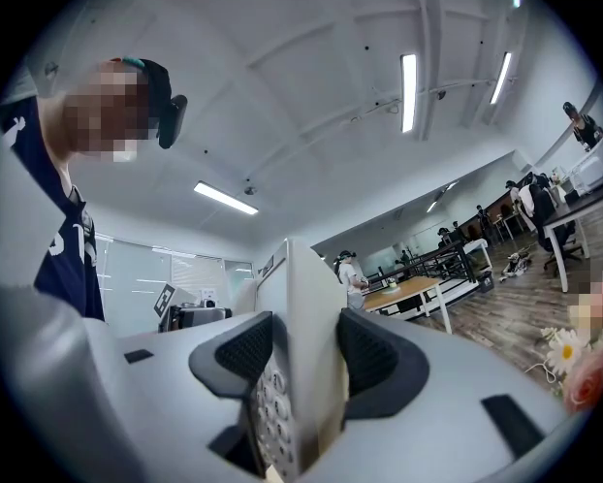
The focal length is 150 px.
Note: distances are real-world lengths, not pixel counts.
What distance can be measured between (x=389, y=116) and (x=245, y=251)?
16.059 feet

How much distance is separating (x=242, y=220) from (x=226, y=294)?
2.268 m

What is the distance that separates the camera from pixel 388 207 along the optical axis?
286.4 centimetres

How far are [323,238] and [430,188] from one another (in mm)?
2737

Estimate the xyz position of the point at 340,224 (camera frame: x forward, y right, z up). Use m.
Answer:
(3.279, 0.903, 0.390)

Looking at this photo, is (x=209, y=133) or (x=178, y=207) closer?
(x=209, y=133)

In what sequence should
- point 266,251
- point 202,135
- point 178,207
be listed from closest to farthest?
point 202,135
point 178,207
point 266,251

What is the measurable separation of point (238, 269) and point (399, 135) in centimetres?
535.8

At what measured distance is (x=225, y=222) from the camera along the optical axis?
3795 mm

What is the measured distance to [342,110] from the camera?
2.090 metres

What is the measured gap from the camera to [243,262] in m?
3.841

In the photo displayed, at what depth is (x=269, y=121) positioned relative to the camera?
2074 millimetres

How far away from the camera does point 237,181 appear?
3.063 m

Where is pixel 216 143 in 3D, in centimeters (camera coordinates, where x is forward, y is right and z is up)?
(212.0, -153.0, 175.5)

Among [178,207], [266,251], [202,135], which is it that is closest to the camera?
[202,135]

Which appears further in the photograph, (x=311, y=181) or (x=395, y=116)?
(x=311, y=181)

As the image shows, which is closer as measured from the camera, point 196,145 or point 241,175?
point 196,145

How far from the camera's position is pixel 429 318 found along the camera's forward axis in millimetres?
1829

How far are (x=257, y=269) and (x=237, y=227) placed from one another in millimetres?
1364

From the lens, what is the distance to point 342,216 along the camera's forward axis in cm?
330.0

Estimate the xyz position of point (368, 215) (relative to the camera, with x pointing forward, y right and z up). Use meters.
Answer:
(3.029, 1.489, 0.568)

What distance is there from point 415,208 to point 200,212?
7.595 meters

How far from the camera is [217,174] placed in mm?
2706
